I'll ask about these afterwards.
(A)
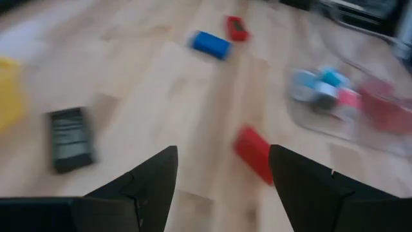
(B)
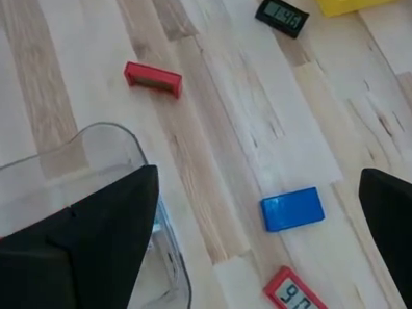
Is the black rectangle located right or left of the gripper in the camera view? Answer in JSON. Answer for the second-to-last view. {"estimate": "left"}
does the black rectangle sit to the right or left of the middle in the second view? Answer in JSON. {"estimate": "right"}
